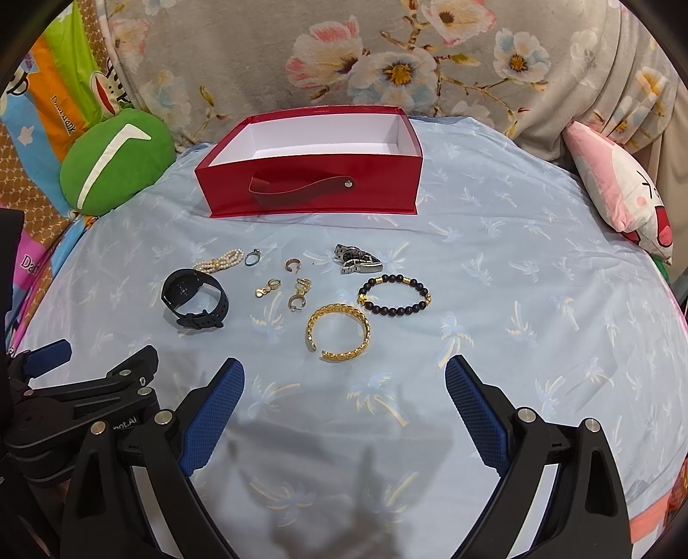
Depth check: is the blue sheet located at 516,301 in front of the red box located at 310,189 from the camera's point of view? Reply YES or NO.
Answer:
YES
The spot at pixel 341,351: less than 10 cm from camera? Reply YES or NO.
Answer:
NO
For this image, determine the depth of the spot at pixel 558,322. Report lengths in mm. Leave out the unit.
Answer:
241
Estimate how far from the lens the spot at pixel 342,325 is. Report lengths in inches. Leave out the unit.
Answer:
10.1
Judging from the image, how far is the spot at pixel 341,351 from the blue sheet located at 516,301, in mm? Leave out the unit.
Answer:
208
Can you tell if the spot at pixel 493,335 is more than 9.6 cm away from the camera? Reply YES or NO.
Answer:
YES
